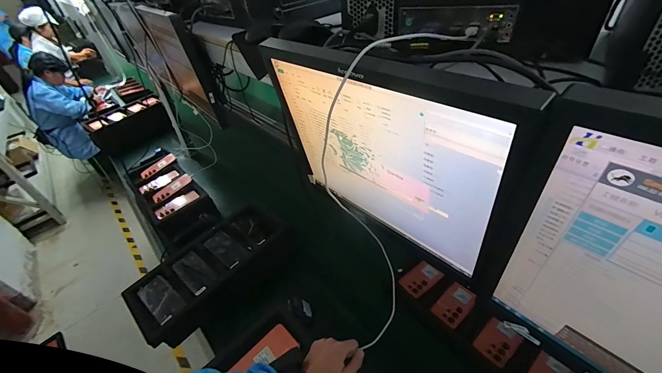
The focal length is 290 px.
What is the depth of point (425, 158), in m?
0.380
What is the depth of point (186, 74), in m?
0.907
